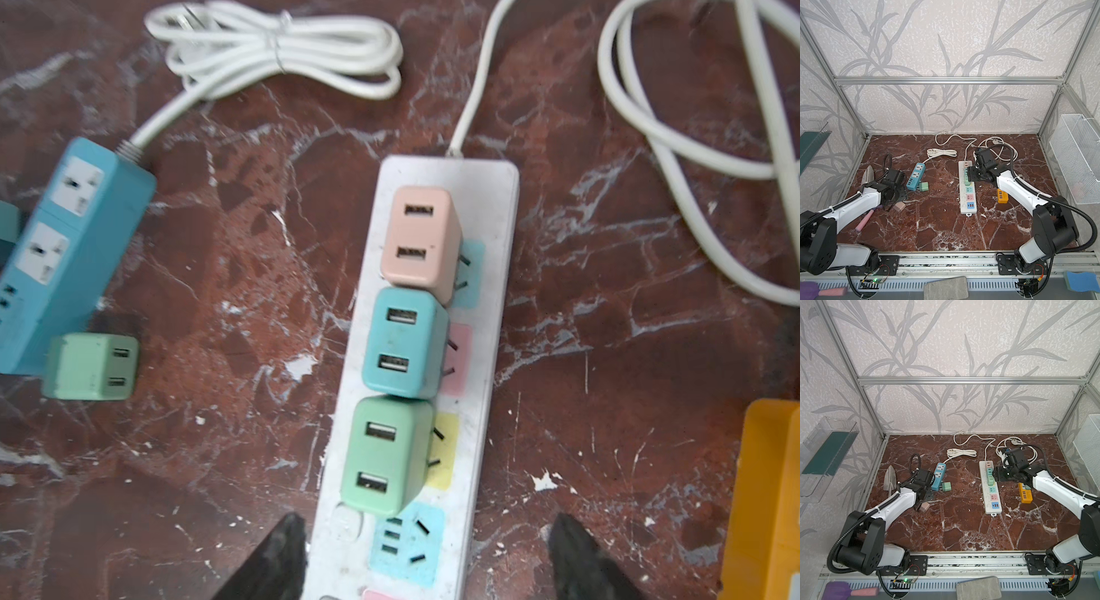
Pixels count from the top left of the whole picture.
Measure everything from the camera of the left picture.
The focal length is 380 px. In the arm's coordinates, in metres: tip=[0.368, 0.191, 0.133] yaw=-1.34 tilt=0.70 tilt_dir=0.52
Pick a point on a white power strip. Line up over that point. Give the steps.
White power strip: pixel (499, 220)
Where the gripper would land: (464, 465)
Gap right in the image: about 0.022 m
Gap up in the image: about 0.115 m
Image right, in the arm's axes = (cos(yaw), sin(yaw)) = (cos(-1.34), sin(-1.34)) = (0.229, -0.973)
Image up, in the arm's axes = (-sin(yaw), cos(yaw)) = (0.973, 0.229)
Move = gap right * image right + gap up * image up = 0.022 * (0.229, -0.973) + 0.115 * (0.973, 0.229) = (0.117, 0.005) m
New position = tip + move = (0.368, 0.191) + (0.117, 0.005) = (0.485, 0.196) m
Length of the move = sqrt(0.117^2 + 0.005^2) = 0.117 m
Lined up to begin with (within 0.02 m)? 0.117 >= 0.02, so no
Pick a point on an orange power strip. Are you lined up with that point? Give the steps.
Orange power strip: pixel (773, 500)
Where the gripper would land: (464, 465)
Gap right in the image: about 0.128 m
Gap up in the image: about -0.010 m
Image right, in the arm's axes = (cos(yaw), sin(yaw)) = (cos(-1.34), sin(-1.34)) = (0.229, -0.973)
Image up, in the arm's axes = (-sin(yaw), cos(yaw)) = (0.973, 0.229)
Move = gap right * image right + gap up * image up = 0.128 * (0.229, -0.973) + (-0.010) * (0.973, 0.229) = (0.020, -0.127) m
New position = tip + move = (0.368, 0.191) + (0.020, -0.127) = (0.388, 0.064) m
Length of the move = sqrt(0.020^2 + (-0.127)^2) = 0.129 m
Lined up (within 0.02 m)? 0.129 >= 0.02, so no
